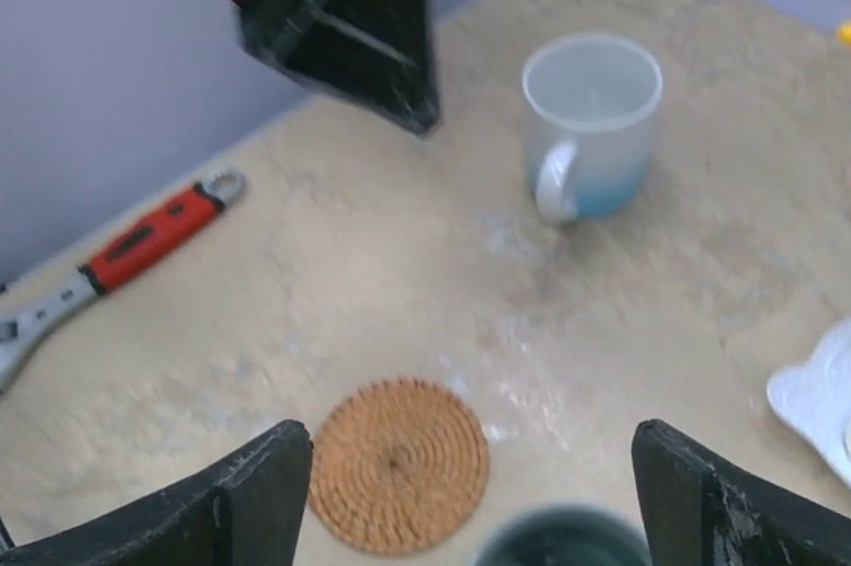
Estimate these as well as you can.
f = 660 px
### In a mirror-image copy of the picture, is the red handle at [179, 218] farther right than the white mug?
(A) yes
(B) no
A

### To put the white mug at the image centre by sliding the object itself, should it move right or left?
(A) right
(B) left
B

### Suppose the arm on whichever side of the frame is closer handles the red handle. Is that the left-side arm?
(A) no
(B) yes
B

